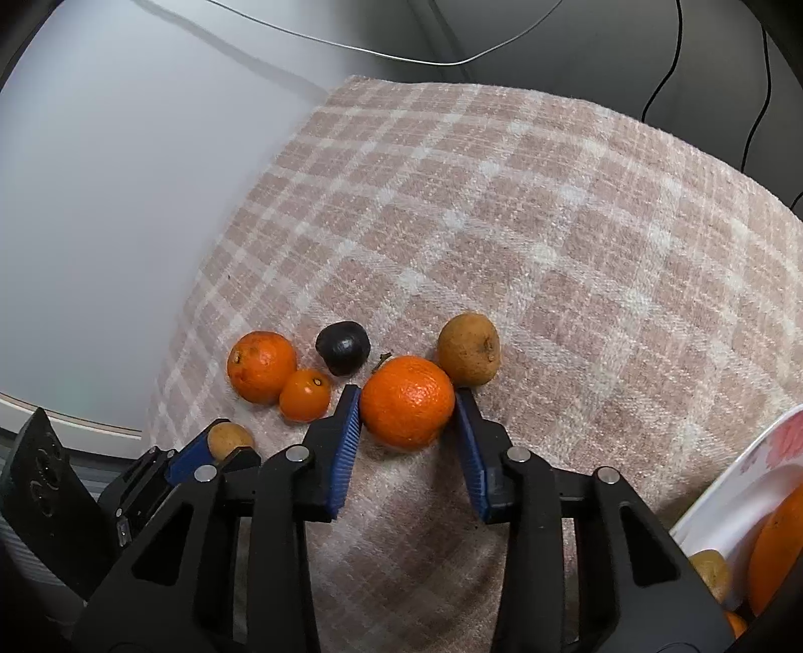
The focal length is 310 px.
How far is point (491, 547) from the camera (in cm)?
9.5
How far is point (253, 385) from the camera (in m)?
0.137
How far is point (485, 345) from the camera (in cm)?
10.8
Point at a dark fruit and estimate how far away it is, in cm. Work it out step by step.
Location: (344, 345)
Endpoints: (331, 324), (358, 368)
Span in pixels = sqrt((358 - 331)**2 + (368 - 324)**2) = 52 px
Actual span ~ 2.4 cm
Distance = focal length * actual span / span in pixels = 310 * 2.4 / 52 = 14.3 cm
